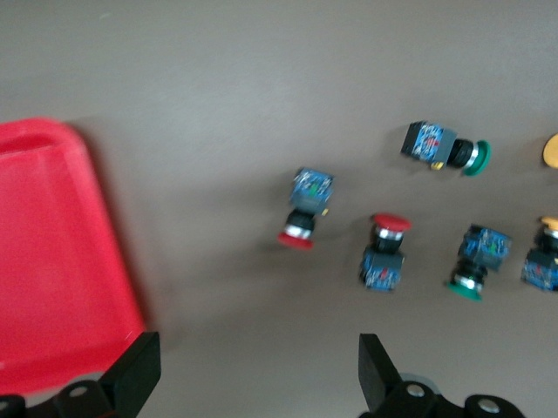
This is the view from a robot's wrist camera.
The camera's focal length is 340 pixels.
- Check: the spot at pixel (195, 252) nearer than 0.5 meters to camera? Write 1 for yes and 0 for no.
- 1
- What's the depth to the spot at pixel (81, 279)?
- 0.357 meters
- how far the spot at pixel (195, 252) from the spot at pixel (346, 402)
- 0.263 meters
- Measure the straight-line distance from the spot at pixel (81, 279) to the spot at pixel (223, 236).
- 0.158 meters
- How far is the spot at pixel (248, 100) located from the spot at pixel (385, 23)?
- 0.155 meters
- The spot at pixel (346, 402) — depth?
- 0.414 meters
